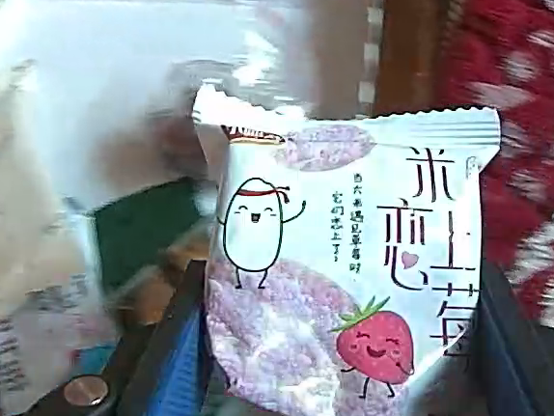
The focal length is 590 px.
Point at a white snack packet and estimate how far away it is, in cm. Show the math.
Location: (345, 261)
Edge pixels: (208, 267), (479, 275)
Size in pixels = √((479 − 208)² + (275 − 267)²) = 271 px
Real size ≈ 5.0 cm
Distance from the camera = focal length × real size ÷ size in pixels = 590 × 5.0 ÷ 271 = 10.9 cm
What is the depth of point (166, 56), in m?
0.297
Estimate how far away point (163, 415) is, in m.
0.077
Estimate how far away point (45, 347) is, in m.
0.191
